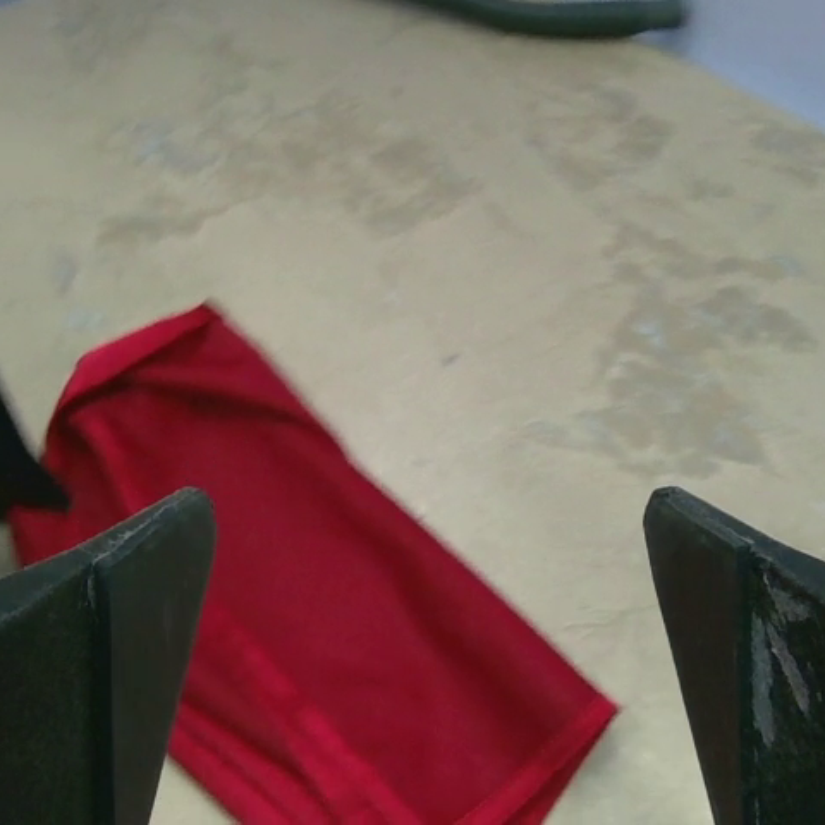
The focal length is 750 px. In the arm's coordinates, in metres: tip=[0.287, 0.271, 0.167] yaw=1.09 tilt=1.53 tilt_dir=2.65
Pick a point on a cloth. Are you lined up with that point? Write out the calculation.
Cloth: pixel (384, 705)
Going straight down, the gripper lands at: (422, 717)
Offset right in the image ≈ -0.014 m
Offset up in the image ≈ 0.004 m
Image right, in the arm's axes = (cos(yaw), sin(yaw)) = (cos(1.09), sin(1.09)) = (0.462, 0.887)
Image up, in the arm's axes = (-sin(yaw), cos(yaw)) = (-0.887, 0.462)
Move = offset right × image right + offset up × image up = -0.014 × (0.462, 0.887) + 0.004 × (-0.887, 0.462) = (-0.010, -0.011) m
New position = tip + move = (0.287, 0.271) + (-0.010, -0.011) = (0.277, 0.260) m
Distance to move = √((-0.010)² + (-0.011)²) = 0.015 m
Lined up (within 0.02 m)? 0.015 < 0.02, so yes
